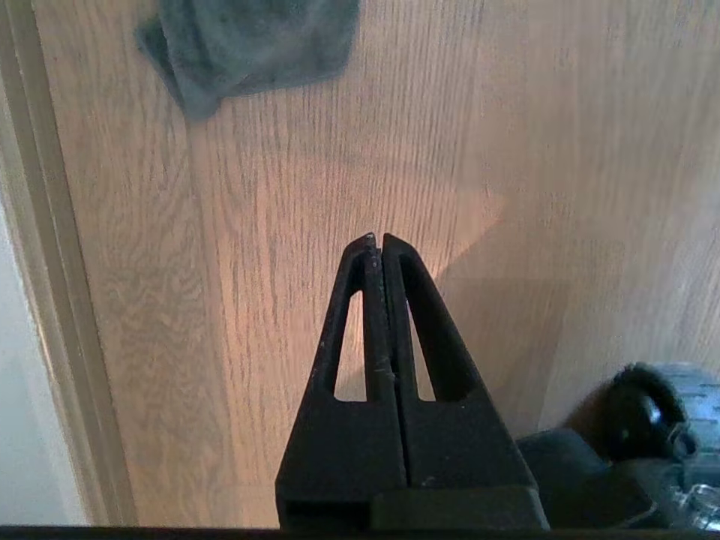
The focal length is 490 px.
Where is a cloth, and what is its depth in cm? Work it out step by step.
Location: (247, 45)
Edge pixels: (150, 60), (348, 60)
Size in the image = 348 - 150 = 198 px
Physical size ~ 16.8 cm
Distance = focal length * physical size / size in the image = 490 * 16.8 / 198 = 41.6 cm
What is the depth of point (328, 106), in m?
0.436
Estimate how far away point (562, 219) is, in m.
0.477
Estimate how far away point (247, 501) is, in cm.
62.5
